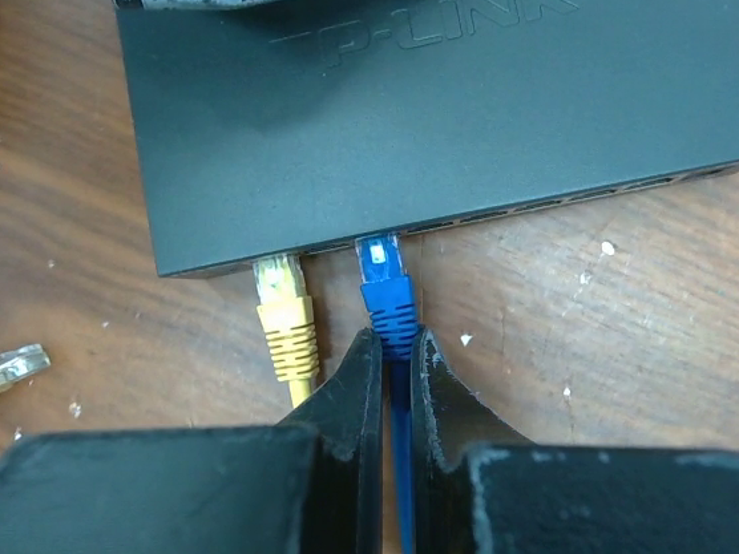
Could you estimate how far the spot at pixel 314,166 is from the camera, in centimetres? 13.2cm
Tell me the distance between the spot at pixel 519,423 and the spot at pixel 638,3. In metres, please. 0.113m
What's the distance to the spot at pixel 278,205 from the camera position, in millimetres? 133mm
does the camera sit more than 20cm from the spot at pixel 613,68 Nope
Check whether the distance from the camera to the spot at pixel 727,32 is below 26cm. Yep
